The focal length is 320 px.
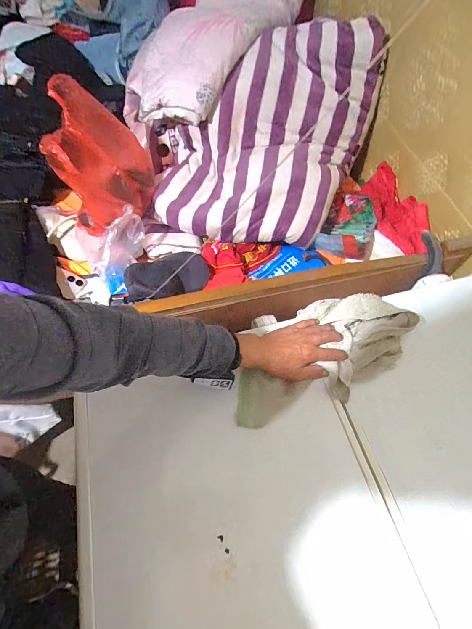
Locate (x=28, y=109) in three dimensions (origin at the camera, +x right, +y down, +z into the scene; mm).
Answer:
(-743, -736, 1156)

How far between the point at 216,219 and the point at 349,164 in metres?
0.514

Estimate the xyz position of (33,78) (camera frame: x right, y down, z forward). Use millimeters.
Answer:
(-715, -832, 1135)

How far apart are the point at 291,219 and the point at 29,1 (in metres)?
1.551

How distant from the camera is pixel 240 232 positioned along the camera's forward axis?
940 mm

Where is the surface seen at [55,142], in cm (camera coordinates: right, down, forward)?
(-38.9, -37.1, 69.5)

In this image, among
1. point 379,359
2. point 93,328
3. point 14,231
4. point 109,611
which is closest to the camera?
point 93,328

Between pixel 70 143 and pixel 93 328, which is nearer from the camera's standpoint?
pixel 93 328

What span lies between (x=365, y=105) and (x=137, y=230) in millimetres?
821

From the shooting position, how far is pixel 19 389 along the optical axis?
270 millimetres

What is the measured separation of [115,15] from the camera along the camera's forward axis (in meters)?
1.494

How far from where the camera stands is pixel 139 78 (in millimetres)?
1052

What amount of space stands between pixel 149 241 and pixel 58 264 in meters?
0.292

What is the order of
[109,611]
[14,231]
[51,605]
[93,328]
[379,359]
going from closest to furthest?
[93,328] < [379,359] < [109,611] < [51,605] < [14,231]

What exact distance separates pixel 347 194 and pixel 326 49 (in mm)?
433

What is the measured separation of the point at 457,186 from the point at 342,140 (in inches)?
14.54

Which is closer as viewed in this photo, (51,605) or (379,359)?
(379,359)

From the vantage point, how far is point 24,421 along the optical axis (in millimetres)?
1015

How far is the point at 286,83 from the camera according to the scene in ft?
3.394

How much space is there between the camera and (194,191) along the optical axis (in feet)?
3.308

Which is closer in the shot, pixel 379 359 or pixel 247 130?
pixel 379 359

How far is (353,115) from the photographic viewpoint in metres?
1.012

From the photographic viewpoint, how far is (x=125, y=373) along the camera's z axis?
0.373m
